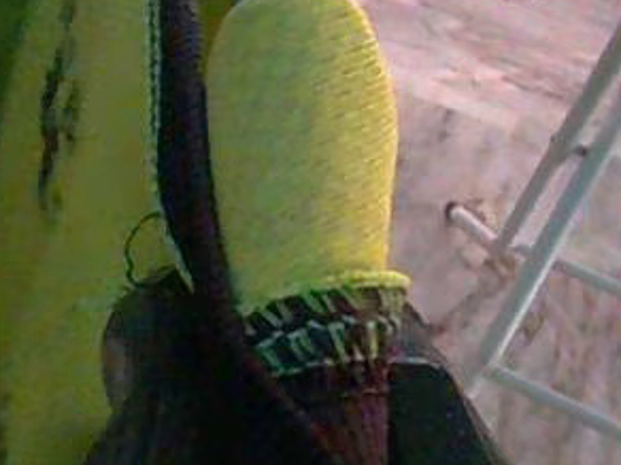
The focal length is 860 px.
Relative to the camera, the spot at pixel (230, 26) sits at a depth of three inches.
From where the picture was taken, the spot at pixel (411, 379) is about three inches away.
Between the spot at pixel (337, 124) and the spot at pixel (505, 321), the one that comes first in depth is the spot at pixel (337, 124).
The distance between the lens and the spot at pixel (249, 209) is three inches.
